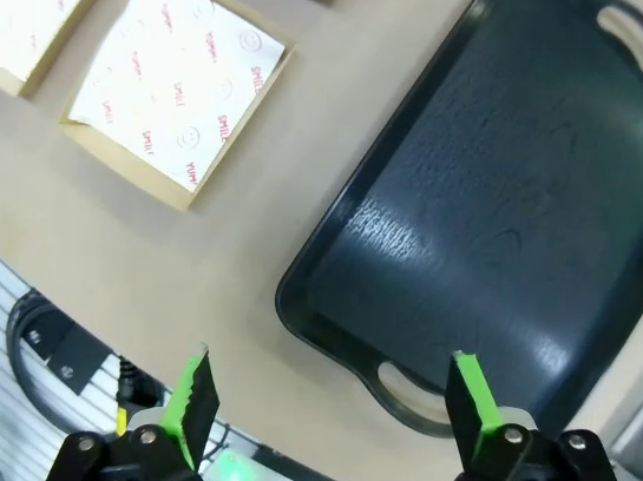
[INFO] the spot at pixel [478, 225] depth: 31 cm.
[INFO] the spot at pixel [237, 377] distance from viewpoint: 33 cm.
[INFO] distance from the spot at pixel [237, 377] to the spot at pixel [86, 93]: 25 cm.
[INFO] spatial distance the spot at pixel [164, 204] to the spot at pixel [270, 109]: 11 cm.
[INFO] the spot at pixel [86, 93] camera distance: 28 cm.
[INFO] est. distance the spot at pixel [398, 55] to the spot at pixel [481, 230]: 15 cm.
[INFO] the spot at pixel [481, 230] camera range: 31 cm.
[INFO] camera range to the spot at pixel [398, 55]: 30 cm.
